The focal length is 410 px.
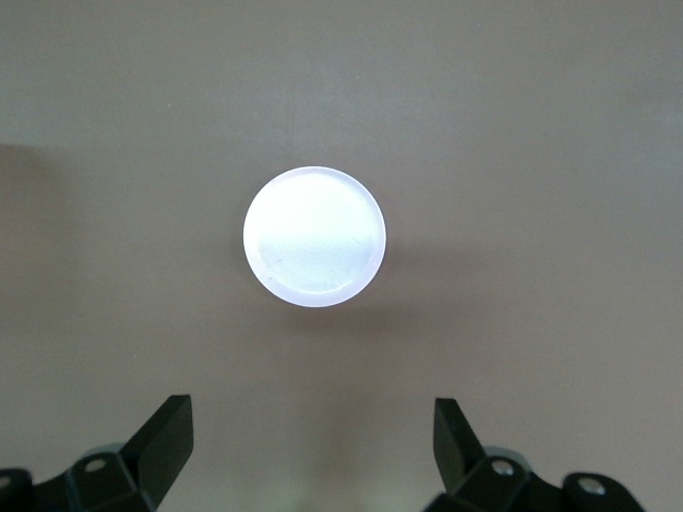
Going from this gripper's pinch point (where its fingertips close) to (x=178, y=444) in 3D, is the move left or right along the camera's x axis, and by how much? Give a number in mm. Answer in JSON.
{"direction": "left", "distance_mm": 46}

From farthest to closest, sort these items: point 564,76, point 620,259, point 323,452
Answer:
point 323,452, point 620,259, point 564,76

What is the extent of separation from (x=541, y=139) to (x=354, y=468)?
538mm

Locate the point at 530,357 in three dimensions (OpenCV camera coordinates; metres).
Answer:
(0.267, 0.144, 0.588)

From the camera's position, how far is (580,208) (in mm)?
546

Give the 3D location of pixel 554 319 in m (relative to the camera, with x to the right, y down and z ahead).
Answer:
(0.295, 0.087, 0.577)

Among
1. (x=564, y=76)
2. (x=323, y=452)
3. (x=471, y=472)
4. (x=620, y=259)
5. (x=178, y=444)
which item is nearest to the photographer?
(x=471, y=472)

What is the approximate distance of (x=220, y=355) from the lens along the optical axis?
587 mm

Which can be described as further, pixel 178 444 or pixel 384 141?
pixel 384 141

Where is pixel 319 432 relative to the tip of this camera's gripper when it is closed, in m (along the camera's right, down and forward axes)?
(-0.026, 0.200, 0.447)

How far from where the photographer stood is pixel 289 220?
542mm

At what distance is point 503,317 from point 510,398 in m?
0.127

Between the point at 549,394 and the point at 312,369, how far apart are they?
348 mm

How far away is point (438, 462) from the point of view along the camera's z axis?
0.494ft

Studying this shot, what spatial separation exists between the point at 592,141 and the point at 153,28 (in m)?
0.570

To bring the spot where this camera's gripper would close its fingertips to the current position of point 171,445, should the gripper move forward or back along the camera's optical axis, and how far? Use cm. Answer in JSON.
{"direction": "back", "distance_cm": 3.1}

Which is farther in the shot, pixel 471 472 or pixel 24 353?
pixel 24 353

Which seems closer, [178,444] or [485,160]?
[178,444]

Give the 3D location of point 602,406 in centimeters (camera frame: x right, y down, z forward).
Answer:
(38.1, 22.0, 60.3)

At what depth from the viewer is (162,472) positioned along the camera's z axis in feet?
0.415

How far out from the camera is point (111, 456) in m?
0.132

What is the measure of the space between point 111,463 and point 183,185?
0.479 m

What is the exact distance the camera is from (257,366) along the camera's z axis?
59.0cm

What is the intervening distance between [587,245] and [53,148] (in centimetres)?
71.6

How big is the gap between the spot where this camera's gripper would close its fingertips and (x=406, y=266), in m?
0.411

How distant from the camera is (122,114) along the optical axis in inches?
20.47

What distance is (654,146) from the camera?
0.530 meters
